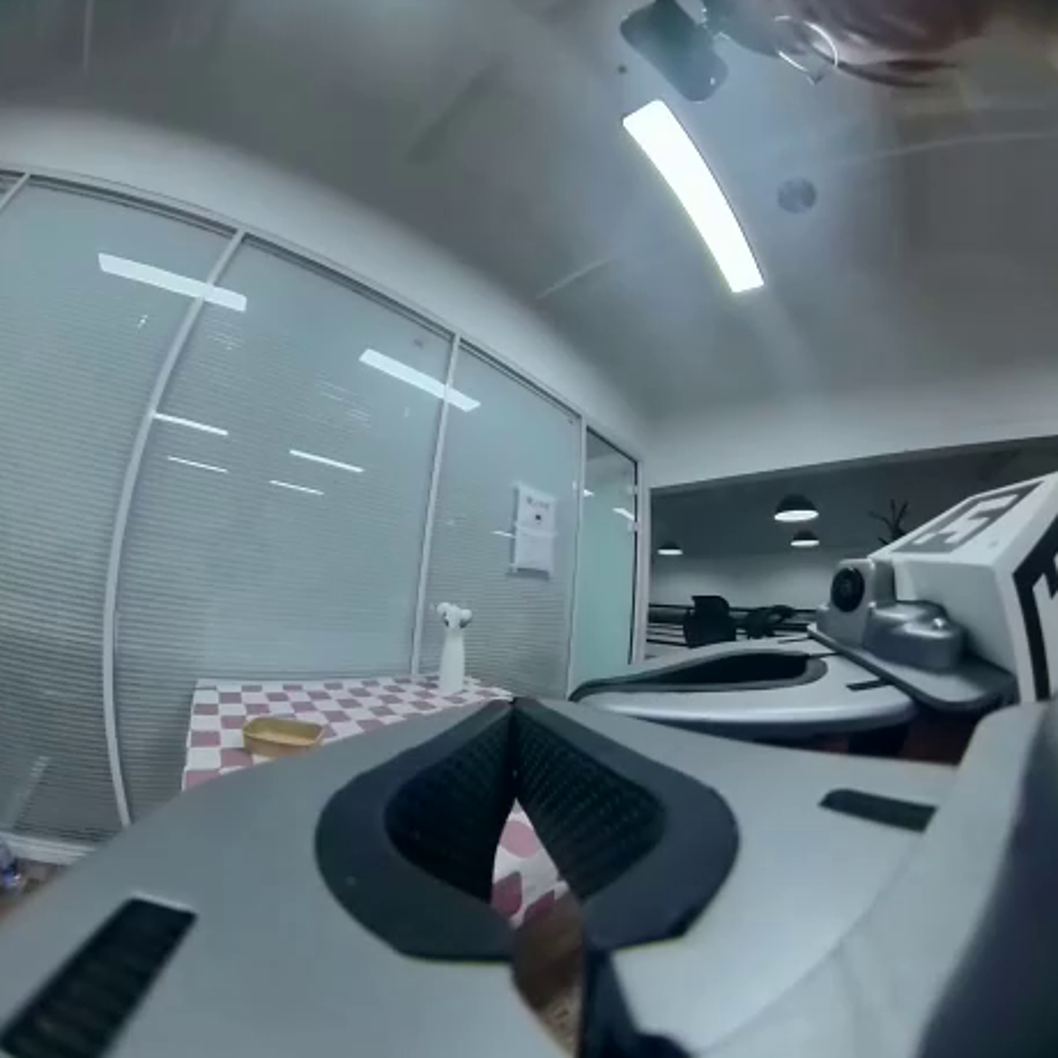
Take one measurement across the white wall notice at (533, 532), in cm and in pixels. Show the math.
Real size: about 44.7 cm
Opposite edges: (532, 571), (536, 490)
Size in pixels = sqrt((536 - 532)^2 + (571 - 490)^2) = 81 px
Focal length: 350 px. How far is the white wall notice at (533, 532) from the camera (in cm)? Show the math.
Depth = focal length * real size / size in pixels = 350 * 44.7 / 81 = 193.1 cm
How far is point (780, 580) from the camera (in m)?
3.529
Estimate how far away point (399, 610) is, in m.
1.326
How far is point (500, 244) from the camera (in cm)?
185.0
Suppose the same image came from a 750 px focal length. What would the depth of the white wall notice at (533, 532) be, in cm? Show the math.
Depth = focal length * real size / size in pixels = 750 * 44.7 / 81 = 413.9 cm
